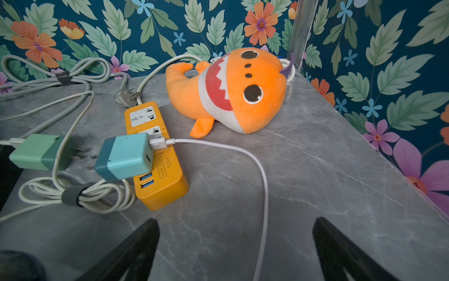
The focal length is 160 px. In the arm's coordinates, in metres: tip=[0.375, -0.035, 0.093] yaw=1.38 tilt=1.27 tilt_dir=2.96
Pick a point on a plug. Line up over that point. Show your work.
Plug: pixel (125, 155)
Where the gripper would land: (235, 257)
Error right in the image ≈ -0.109 m
Error up in the image ≈ 0.069 m
Image right, in the arm's axes = (cos(yaw), sin(yaw)) = (cos(1.38), sin(1.38)) = (0.190, 0.982)
Image up, in the arm's axes = (-sin(yaw), cos(yaw)) = (-0.982, 0.190)
Move = error right × image right + error up × image up = -0.109 × (0.190, 0.982) + 0.069 × (-0.982, 0.190) = (-0.088, -0.094) m
Target = tip + move = (0.375, -0.035) + (-0.088, -0.094) = (0.287, -0.129) m
Distance to move = √((-0.088)² + (-0.094)²) = 0.129 m
Already lined up (within 0.02 m)? 0.129 ≥ 0.02, so no
